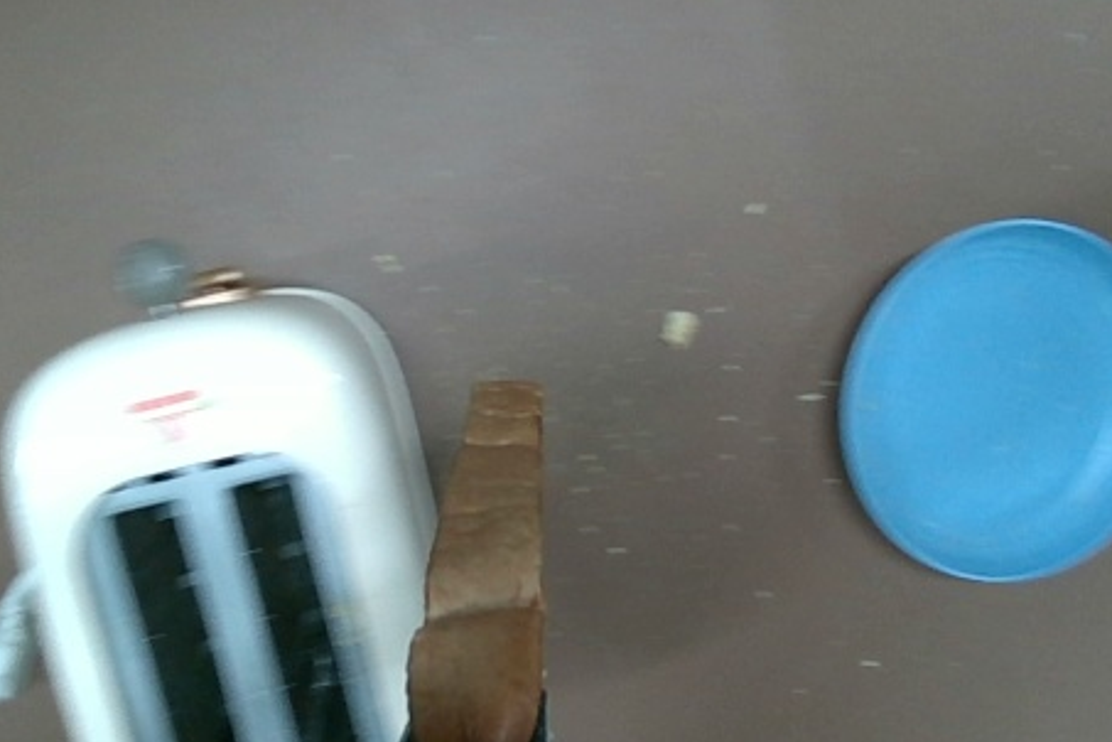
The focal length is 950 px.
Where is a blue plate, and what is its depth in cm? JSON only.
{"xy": [1010, 396], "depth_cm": 53.2}
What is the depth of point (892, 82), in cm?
50.9
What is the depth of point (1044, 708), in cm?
56.3
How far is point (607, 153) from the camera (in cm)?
49.2
